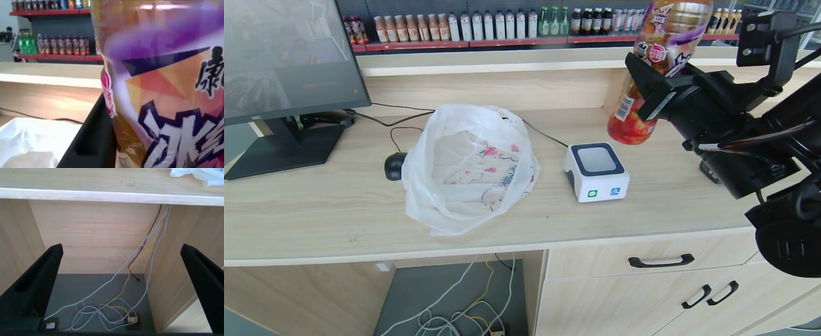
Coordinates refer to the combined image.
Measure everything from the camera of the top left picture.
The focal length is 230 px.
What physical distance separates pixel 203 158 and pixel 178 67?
3.8cm

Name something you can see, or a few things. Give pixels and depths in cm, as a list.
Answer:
- bottle [187, 89]: 6.4 cm

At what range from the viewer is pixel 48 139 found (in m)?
0.490

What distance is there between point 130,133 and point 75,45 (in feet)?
6.492

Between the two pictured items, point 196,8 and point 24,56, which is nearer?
point 196,8

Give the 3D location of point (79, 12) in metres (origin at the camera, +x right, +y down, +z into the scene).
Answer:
(-0.249, -0.570, 1.919)

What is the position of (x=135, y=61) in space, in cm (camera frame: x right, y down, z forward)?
(0.7, -0.6, 6.5)

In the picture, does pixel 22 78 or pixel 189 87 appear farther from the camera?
pixel 22 78

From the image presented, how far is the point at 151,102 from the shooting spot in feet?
0.225

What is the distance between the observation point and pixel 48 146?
1.617 feet

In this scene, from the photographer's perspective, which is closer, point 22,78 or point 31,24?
point 22,78

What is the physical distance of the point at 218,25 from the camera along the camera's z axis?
56mm

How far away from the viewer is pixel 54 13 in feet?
6.547

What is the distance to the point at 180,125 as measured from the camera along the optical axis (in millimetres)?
69

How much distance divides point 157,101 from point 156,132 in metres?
0.012

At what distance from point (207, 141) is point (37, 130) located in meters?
0.454

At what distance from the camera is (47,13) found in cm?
201.8

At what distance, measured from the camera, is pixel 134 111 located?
73mm
